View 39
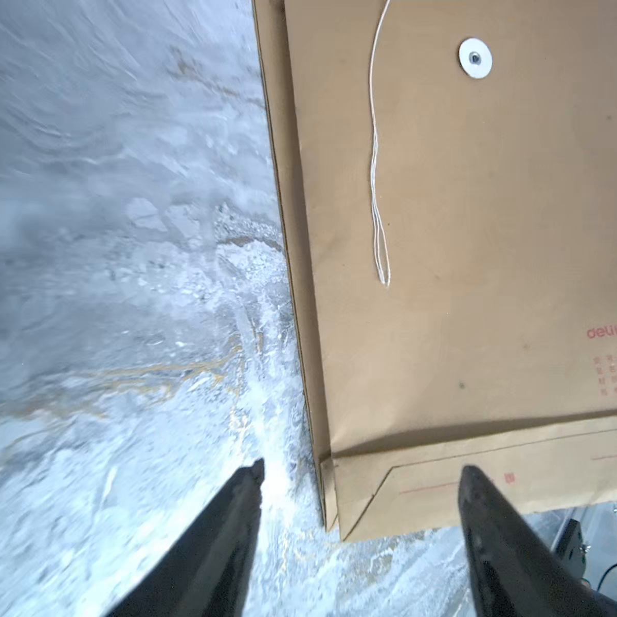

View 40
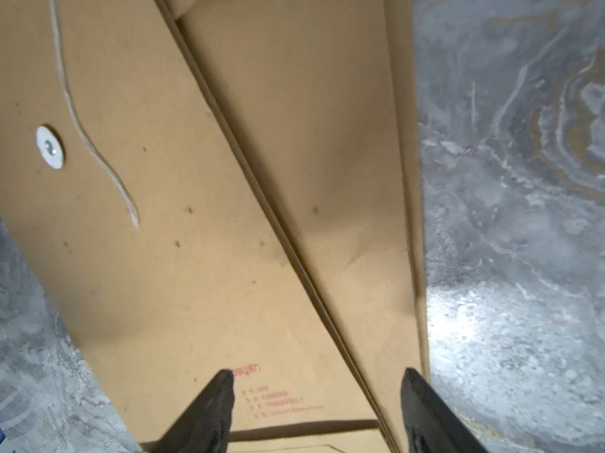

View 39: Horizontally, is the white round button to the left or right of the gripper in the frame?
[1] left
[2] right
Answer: [2]
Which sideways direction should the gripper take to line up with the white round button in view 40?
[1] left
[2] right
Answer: [1]
